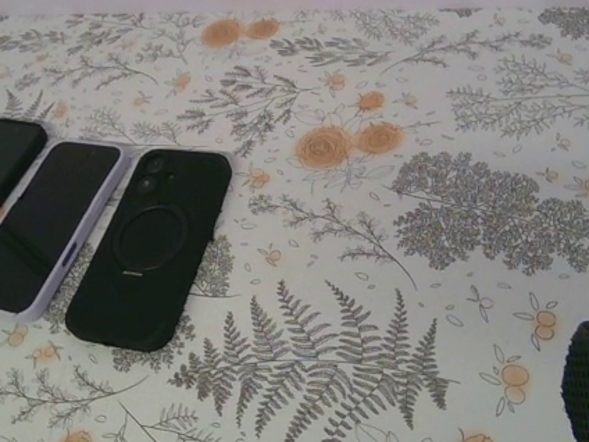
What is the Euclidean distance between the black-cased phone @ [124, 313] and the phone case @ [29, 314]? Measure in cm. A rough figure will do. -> Just about 7 cm.
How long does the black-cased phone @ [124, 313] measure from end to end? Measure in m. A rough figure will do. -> It's about 0.15 m long.
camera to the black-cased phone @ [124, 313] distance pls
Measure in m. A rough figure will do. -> Close to 0.38 m.
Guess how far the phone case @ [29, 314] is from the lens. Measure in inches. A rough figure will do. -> Depth: 16 in.
